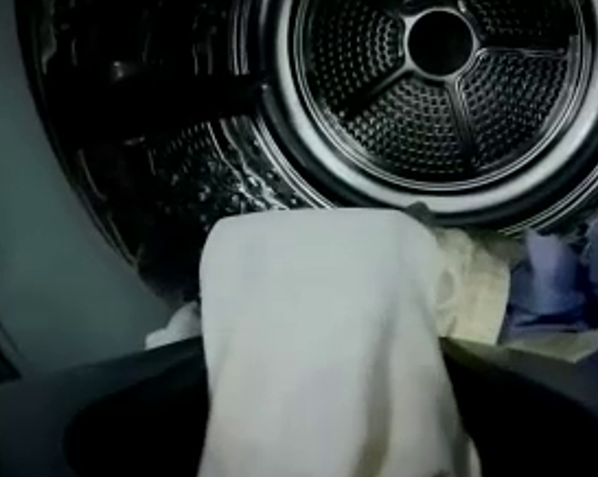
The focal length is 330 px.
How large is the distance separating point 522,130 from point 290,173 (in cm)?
34.6

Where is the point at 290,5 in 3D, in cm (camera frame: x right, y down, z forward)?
(-2.0, -33.7, 40.8)

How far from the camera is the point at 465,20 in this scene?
1.155ft

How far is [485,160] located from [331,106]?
0.241 meters

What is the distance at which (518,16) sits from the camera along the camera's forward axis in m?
0.322

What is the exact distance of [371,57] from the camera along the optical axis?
0.417m

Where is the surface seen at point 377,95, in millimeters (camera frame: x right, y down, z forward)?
(112, -206, 435)

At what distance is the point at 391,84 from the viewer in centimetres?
42.3

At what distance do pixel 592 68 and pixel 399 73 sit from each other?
10.82 inches

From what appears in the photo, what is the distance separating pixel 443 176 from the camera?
0.443 meters

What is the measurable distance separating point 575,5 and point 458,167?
0.285 meters

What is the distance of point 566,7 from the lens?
286 mm

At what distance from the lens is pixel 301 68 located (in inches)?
17.65

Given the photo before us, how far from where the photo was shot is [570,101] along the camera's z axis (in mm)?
336

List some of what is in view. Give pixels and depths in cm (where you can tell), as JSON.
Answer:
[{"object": "cream cloth", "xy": [318, 399]}, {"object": "drum", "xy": [441, 36], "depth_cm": 37.2}]
